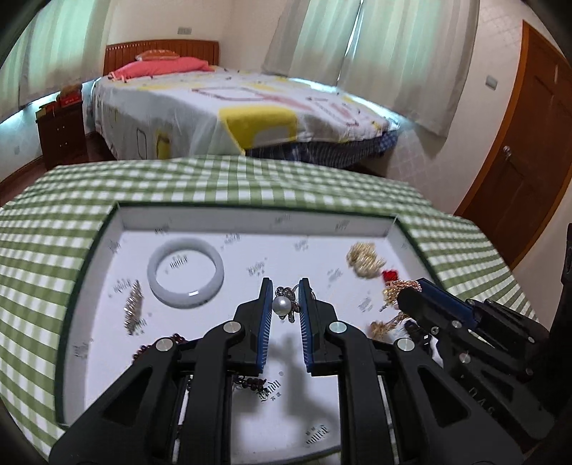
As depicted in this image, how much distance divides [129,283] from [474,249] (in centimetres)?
56.4

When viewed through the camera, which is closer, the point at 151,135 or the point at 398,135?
the point at 151,135

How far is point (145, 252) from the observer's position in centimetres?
18.1

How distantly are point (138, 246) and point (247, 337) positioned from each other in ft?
0.559

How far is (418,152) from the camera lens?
133.6cm

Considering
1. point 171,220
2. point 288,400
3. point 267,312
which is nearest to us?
point 267,312

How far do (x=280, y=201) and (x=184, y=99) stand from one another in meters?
0.360

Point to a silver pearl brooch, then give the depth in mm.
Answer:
[283,306], 118 mm

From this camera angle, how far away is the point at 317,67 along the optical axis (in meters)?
1.374

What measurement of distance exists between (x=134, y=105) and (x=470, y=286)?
1017 mm

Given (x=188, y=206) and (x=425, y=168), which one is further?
(x=425, y=168)

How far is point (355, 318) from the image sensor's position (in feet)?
0.593

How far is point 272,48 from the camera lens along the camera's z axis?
59.53 inches

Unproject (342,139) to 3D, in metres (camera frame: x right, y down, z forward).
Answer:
(0.207, -0.337, 0.748)

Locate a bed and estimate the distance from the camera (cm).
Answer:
[232,107], 39.6 cm

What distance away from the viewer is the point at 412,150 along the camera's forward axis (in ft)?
4.444

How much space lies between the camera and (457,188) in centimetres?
124.5

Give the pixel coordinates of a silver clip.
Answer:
(133, 308)

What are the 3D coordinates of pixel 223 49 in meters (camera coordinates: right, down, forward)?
(-0.752, -2.157, 1.885)

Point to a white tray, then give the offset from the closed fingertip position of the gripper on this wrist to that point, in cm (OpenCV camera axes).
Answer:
(250, 223), offset (-3.6, -4.3, 9.4)

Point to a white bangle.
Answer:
[186, 277]

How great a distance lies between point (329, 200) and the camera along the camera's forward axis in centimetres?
30.2
